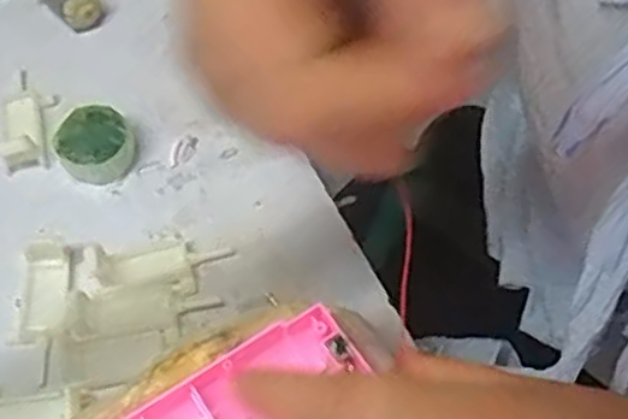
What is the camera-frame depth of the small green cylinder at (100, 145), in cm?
36.8
